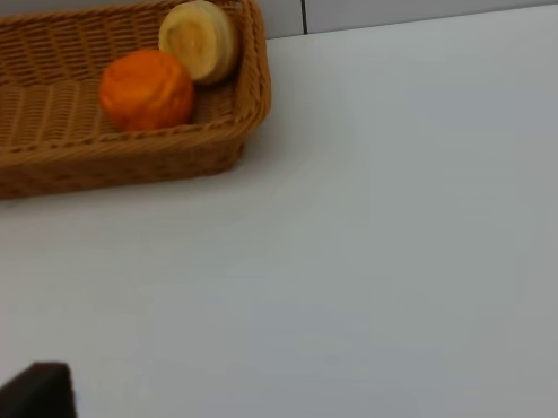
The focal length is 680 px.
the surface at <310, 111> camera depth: 23.6 inches
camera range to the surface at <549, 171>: 20.4 inches
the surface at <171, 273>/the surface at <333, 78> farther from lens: the surface at <333, 78>
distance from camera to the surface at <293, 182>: 21.2 inches
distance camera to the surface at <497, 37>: 25.7 inches
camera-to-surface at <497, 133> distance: 21.8 inches
